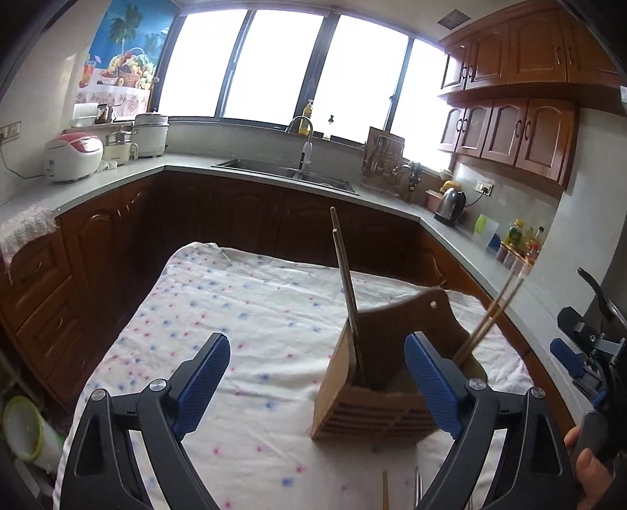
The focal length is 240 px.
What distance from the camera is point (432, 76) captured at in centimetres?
131.8

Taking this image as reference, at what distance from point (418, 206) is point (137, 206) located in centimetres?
165.0

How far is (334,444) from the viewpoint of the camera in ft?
0.719

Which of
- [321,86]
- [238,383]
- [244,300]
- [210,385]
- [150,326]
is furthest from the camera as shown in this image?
[321,86]

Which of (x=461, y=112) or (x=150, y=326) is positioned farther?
(x=461, y=112)

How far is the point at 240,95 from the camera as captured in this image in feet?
4.655

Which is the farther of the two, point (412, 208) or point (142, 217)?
point (412, 208)

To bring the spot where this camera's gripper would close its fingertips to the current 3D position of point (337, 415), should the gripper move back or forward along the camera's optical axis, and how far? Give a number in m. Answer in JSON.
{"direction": "forward", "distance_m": 0.057}

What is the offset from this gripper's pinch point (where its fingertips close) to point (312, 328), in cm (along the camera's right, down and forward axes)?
(-0.8, 6.2, 24.9)

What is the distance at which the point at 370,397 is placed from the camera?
0.559 ft

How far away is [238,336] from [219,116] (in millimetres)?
1802

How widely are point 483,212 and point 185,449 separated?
1.796m

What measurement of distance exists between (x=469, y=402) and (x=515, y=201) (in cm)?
155.2

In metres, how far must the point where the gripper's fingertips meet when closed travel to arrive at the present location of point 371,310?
0.092

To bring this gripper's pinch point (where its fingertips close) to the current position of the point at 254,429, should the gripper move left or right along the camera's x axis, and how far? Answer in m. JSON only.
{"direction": "left", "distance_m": 0.069}

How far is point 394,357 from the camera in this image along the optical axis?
0.717 feet

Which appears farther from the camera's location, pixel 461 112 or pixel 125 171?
pixel 461 112

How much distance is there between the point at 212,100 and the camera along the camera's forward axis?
4.605ft

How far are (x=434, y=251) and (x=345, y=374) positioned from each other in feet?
3.290

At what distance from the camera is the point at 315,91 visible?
1.421 meters

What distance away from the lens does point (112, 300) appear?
799 mm

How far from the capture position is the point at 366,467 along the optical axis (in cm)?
19.7

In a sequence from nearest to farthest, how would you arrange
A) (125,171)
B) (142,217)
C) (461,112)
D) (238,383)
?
(238,383) < (125,171) < (142,217) < (461,112)

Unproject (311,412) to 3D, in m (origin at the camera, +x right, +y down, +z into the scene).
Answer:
(-0.008, 0.173, 0.252)

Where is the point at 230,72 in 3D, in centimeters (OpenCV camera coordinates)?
(-66.5, -148.3, 128.9)

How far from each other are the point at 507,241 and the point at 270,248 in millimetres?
1304

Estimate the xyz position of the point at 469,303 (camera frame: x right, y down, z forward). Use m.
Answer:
(0.412, 0.097, 0.558)
